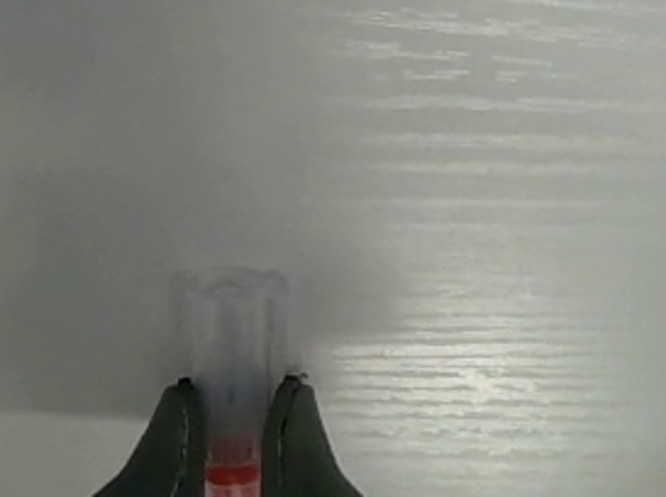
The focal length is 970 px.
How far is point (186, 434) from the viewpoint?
0.117 m

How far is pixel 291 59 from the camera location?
0.135m

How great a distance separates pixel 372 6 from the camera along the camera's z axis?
13.4 cm

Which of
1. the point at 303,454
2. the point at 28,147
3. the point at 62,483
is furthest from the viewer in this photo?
the point at 62,483

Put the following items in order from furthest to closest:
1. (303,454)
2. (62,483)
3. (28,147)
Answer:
(62,483), (28,147), (303,454)

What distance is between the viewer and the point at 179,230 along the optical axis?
142 mm

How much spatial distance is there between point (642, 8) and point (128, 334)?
89 millimetres

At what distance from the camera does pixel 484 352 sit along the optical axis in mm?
155

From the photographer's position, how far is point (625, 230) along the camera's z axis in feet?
0.493

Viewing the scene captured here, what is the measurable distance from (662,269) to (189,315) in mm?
74

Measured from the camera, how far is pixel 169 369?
151mm

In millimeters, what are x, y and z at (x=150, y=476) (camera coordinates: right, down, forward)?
(-20, 25, 102)

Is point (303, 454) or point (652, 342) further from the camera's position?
point (652, 342)

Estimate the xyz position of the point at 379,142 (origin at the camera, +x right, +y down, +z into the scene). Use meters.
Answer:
(0.007, -0.015, 0.141)

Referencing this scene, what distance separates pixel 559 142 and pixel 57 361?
83 millimetres

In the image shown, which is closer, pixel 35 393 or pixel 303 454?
pixel 303 454

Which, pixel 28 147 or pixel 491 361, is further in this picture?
pixel 491 361

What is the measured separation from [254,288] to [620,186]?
0.057 m

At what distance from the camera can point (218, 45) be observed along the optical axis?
133mm

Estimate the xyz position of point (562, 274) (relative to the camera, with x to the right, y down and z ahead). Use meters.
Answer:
(0.035, 0.004, 0.152)

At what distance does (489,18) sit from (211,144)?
4.3cm

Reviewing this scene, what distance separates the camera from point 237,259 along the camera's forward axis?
14.5 cm
